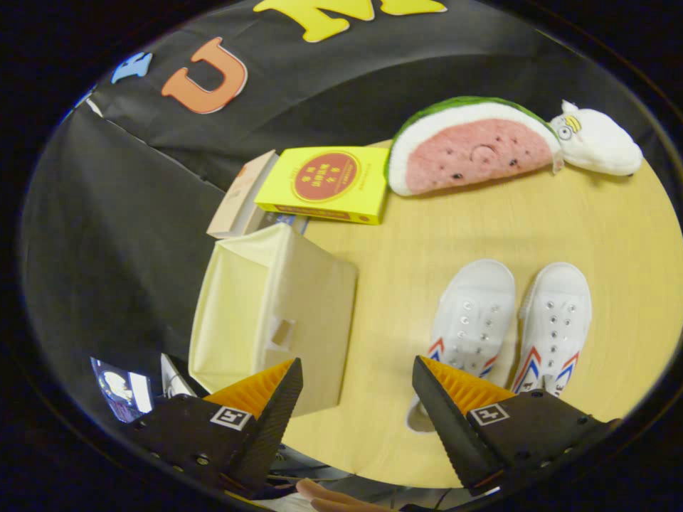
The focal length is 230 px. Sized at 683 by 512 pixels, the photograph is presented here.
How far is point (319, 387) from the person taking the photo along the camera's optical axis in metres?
0.251

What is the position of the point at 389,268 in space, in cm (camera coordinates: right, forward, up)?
(7.1, 33.6, -2.1)

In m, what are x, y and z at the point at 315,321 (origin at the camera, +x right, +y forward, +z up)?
(-0.032, 0.265, -0.089)

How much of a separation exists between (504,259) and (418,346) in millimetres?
171

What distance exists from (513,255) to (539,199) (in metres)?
0.123

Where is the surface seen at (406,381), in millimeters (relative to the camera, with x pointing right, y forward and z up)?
(80, 243, -185)

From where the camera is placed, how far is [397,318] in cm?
29.2

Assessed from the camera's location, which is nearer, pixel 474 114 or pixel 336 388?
pixel 474 114

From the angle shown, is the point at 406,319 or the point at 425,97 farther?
the point at 425,97

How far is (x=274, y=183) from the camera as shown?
43.8cm

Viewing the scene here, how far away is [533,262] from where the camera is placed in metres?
0.215

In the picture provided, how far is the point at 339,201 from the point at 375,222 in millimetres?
74

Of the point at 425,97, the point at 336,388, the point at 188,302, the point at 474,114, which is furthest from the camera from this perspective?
the point at 188,302

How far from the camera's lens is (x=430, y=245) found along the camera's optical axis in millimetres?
315

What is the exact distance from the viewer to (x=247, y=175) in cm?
54.2

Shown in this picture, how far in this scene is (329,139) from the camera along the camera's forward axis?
0.574 meters

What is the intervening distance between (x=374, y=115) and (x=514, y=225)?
1.454ft

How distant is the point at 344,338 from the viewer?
0.306 m

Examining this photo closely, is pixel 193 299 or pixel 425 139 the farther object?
pixel 193 299

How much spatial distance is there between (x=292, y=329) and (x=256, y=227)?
33.1 cm

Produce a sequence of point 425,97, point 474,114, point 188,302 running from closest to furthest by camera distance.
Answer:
point 474,114, point 425,97, point 188,302

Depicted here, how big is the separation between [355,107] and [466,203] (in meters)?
0.390

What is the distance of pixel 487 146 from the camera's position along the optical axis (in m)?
0.225
